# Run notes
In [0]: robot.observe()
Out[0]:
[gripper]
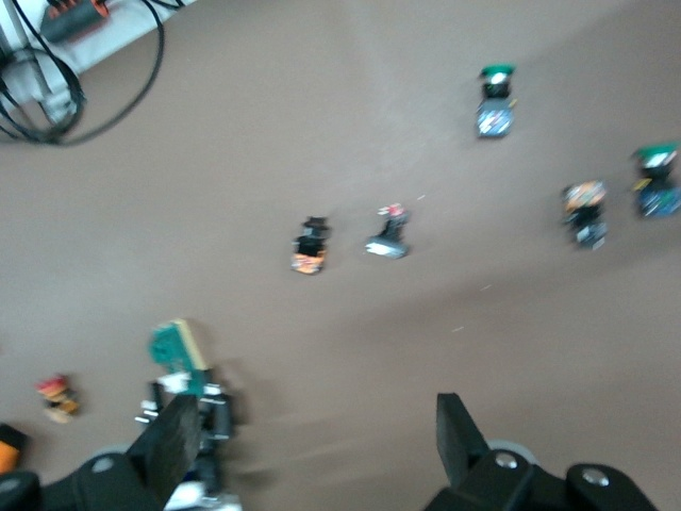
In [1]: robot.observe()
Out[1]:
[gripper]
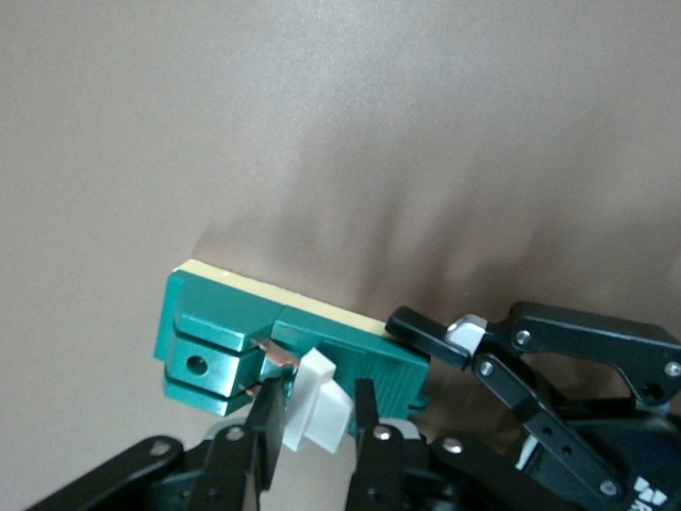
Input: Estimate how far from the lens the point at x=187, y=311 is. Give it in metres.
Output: about 0.154 meters
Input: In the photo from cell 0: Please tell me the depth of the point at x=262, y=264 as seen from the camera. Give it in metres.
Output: about 0.593 meters
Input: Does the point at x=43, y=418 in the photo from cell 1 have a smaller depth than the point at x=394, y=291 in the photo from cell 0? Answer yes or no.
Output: yes
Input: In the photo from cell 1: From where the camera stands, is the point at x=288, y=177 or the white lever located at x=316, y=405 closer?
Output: the white lever located at x=316, y=405
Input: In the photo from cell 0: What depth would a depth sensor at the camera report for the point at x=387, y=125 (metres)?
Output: about 0.528 meters
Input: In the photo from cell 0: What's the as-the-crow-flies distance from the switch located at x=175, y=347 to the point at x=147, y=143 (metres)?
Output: about 0.303 meters
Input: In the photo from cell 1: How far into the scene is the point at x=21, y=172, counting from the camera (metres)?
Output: about 0.193 meters
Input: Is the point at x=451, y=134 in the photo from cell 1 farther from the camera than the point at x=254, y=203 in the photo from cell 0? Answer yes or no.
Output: no
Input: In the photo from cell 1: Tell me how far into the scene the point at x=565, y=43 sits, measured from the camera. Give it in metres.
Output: about 0.160 meters
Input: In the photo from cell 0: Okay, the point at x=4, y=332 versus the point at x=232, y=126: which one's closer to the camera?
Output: the point at x=232, y=126
